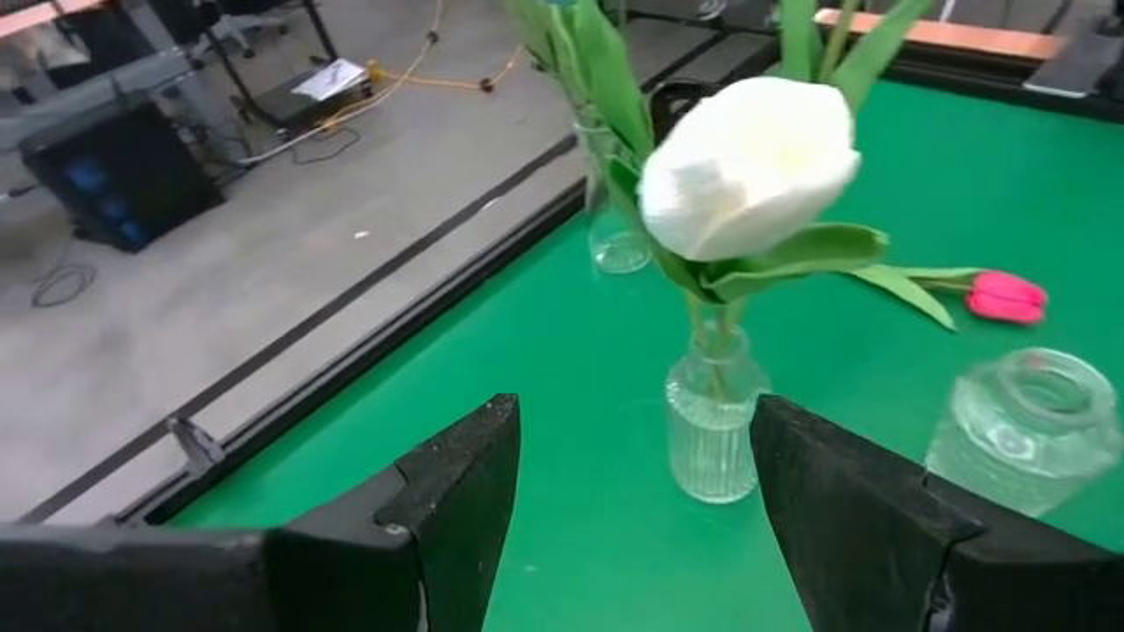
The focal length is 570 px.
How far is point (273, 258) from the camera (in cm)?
221.1
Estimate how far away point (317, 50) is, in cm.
347.4
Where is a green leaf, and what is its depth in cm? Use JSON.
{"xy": [910, 290], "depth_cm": 44.7}
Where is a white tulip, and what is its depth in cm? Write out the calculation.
Pixel: (750, 167)
Edges: (649, 227), (848, 105)
Apparent size = √((848 - 649)² + (227 - 105)²) = 233 px
Actual size ≈ 3.9 cm
Distance = focal length · actual size / apparent size = 570 · 3.9 / 233 = 9.5 cm
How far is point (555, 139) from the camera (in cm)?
242.5
